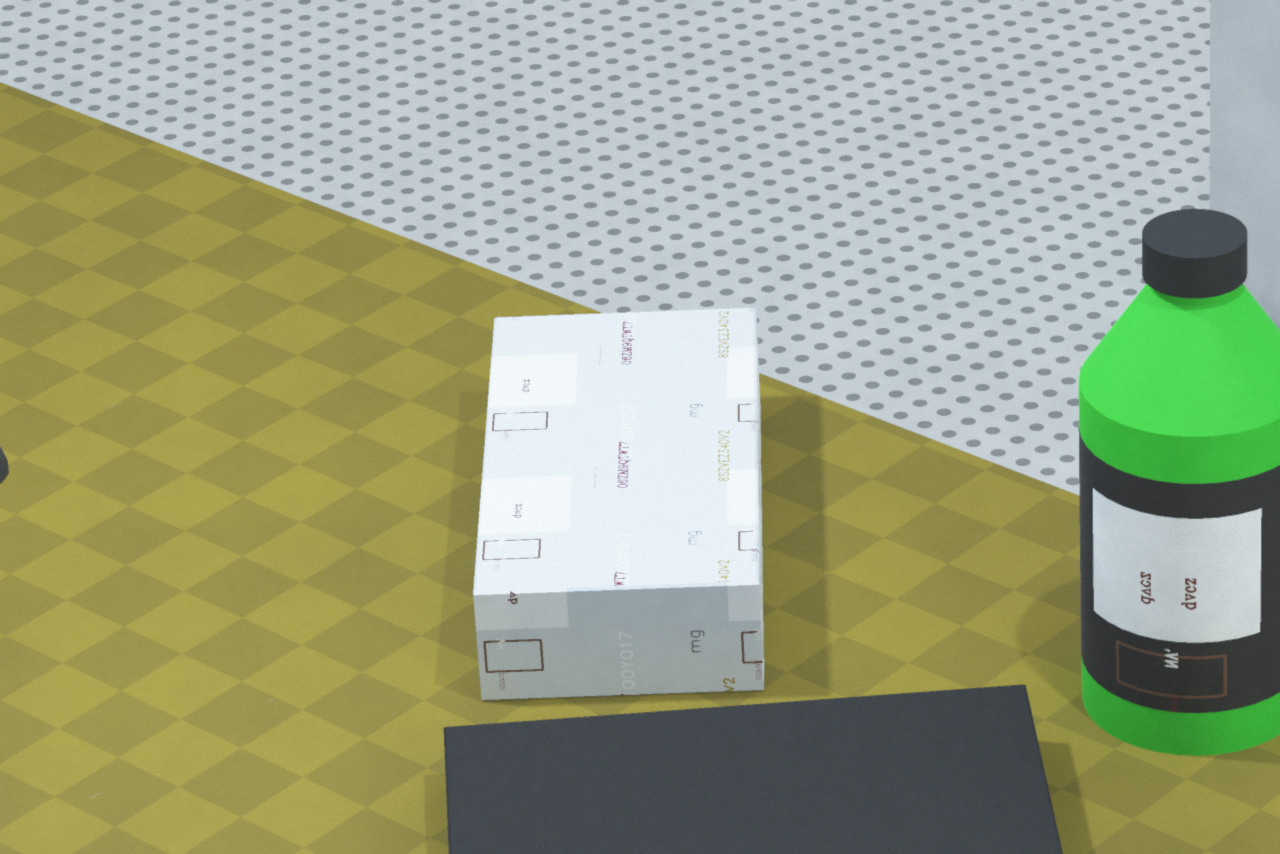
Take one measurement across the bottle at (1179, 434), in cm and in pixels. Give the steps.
Actual size ~ 16.3 cm
Endpoints: (1179, 210), (1179, 754)
Apparent size = 754 - 210 = 544 px
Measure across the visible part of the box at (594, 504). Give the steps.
Actual size ~ 8.6 cm
Endpoints: (480, 509), (761, 499)
Apparent size = sqrt((761 - 480)**2 + (509 - 499)**2) = 281 px
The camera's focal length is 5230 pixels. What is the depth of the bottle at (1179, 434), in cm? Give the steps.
Distance from the camera = focal length * actual size / apparent size = 5230 * 16.3 / 544 = 156.7 cm
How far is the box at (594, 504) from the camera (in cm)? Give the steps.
Distance from the camera = focal length * actual size / apparent size = 5230 * 8.6 / 281 = 160.1 cm
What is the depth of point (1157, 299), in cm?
149.1
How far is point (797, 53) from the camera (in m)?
3.839
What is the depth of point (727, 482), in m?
1.611
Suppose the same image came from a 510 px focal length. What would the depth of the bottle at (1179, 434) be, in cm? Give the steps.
Distance from the camera = focal length * actual size / apparent size = 510 * 16.3 / 544 = 15.3 cm
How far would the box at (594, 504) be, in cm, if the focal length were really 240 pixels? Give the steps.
Distance from the camera = focal length * actual size / apparent size = 240 * 8.6 / 281 = 7.3 cm
